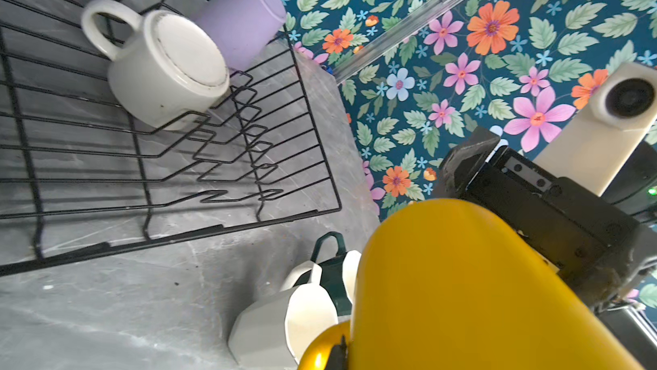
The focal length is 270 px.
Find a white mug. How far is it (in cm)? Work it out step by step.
Location: (168, 73)
Opposite edges: (108, 75), (202, 30)
Apparent size = sqrt((202 - 108)^2 + (75 - 30)^2) = 104 px
Real size: about 9.9 cm
Depth = focal length * real size / apparent size = 270 * 9.9 / 104 = 25.7 cm
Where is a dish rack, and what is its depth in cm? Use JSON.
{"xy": [101, 185], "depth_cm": 26.4}
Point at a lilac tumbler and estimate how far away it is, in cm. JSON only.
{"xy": [241, 17], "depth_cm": 32.7}
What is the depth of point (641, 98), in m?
0.16
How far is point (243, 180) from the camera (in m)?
0.41
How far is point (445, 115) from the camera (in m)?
0.75
